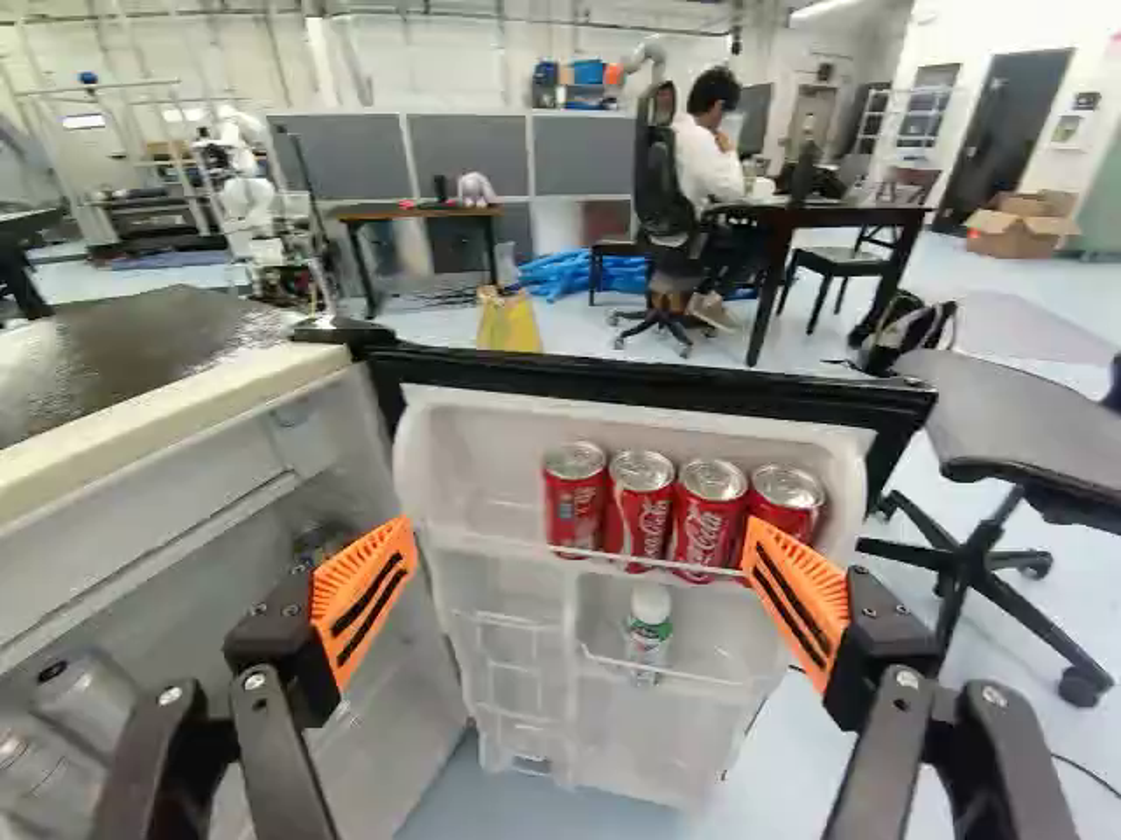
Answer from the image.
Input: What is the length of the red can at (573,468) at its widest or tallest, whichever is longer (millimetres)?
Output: 93
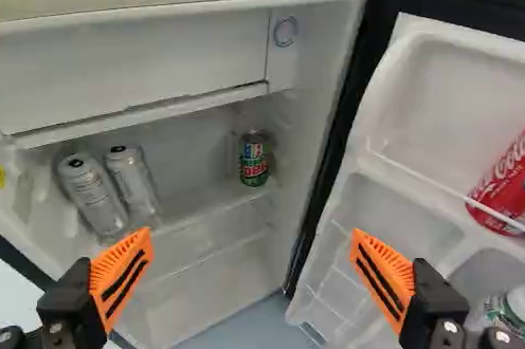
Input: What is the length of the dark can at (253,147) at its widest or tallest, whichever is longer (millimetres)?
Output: 126
